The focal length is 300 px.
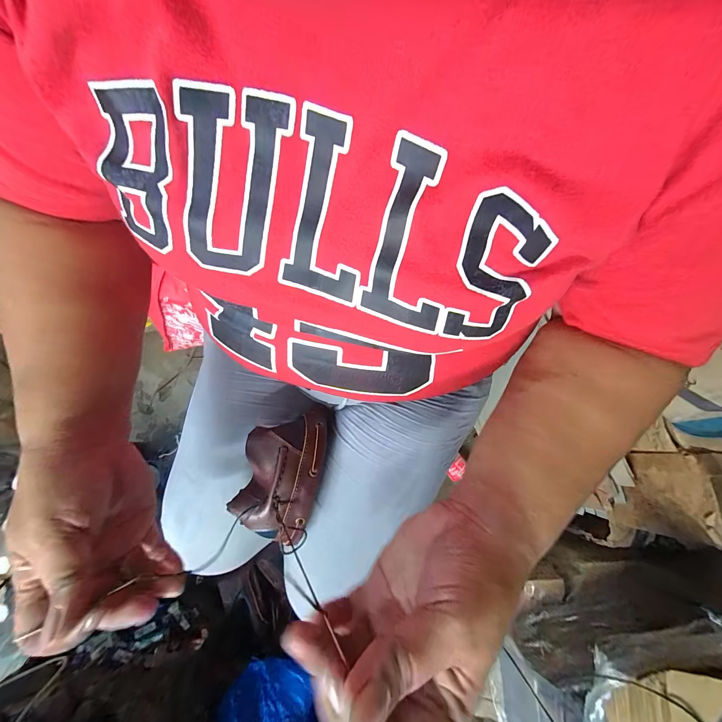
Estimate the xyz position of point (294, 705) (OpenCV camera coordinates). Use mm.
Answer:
(-117, 610, 539)

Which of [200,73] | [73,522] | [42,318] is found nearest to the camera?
[200,73]

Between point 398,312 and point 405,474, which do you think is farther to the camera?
point 405,474

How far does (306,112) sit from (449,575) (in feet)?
0.74

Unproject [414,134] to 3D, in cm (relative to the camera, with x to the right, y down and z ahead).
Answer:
(2.3, -9.7, 13.0)

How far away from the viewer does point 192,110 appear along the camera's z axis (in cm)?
13.2

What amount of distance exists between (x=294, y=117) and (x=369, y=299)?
88 mm

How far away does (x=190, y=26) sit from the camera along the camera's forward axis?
0.12 meters

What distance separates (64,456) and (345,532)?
223 mm

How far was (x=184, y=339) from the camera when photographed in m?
0.56

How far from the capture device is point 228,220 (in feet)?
0.51

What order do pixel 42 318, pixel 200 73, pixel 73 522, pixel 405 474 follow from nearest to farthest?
pixel 200 73 → pixel 73 522 → pixel 42 318 → pixel 405 474

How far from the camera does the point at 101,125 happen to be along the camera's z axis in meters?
0.15

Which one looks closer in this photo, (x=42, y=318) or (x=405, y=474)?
(x=42, y=318)

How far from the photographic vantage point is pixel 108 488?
20.7 cm

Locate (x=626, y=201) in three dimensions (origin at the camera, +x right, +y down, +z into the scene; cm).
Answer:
(10.3, -6.2, 11.8)

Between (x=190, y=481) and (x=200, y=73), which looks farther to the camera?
(x=190, y=481)

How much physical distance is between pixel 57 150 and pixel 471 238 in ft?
0.79

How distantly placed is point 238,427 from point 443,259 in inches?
10.80

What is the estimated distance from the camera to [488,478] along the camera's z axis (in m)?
0.19

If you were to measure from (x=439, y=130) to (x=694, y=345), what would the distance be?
0.21m

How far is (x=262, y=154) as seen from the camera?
0.14 m

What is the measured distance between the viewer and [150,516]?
25.0cm
